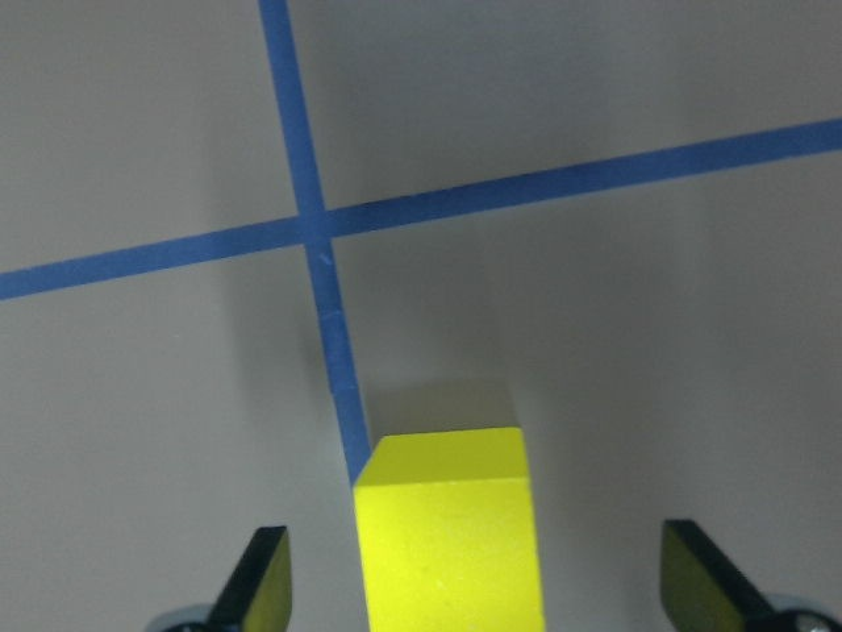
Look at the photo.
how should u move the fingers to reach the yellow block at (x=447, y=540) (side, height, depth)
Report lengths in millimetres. 6 mm left, 3 mm down, 4 mm forward
